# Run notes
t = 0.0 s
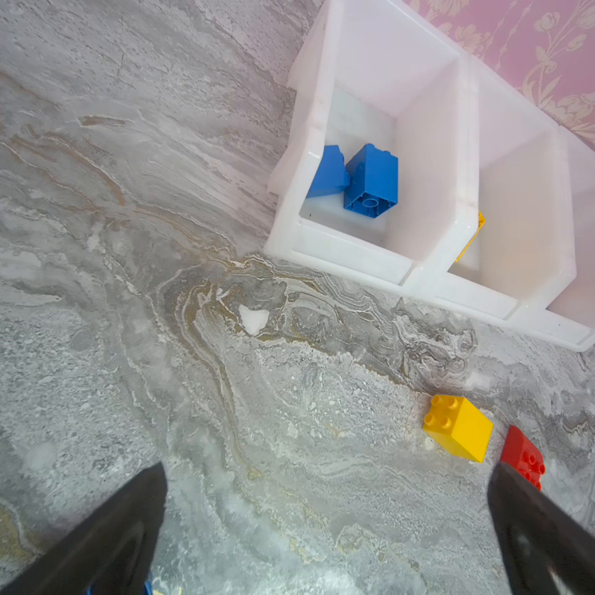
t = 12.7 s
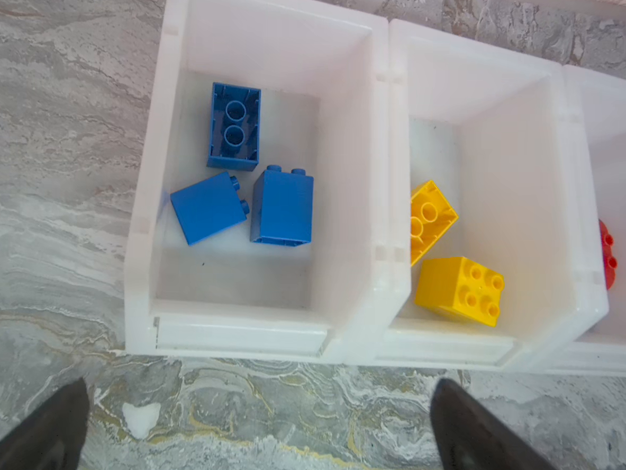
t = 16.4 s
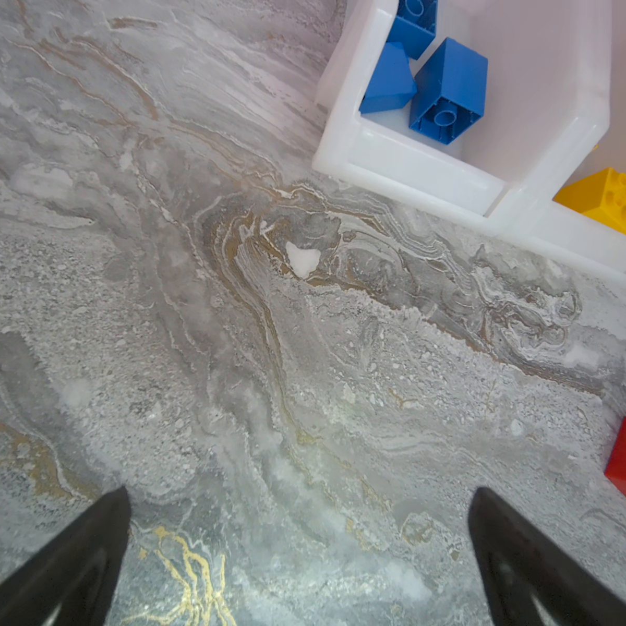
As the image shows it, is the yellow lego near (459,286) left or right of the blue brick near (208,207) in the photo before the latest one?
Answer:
right
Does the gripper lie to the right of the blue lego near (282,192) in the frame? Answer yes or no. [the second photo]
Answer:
no
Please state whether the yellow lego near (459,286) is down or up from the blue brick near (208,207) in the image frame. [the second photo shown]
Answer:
down
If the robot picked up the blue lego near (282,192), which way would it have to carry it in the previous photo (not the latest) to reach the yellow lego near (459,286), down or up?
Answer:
down
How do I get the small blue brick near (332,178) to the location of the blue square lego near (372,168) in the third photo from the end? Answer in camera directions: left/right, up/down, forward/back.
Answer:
3.0cm right; 0.8cm up; 0.1cm forward
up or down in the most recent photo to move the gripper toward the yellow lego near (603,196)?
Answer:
up
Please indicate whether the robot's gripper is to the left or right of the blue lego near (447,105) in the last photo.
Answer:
left
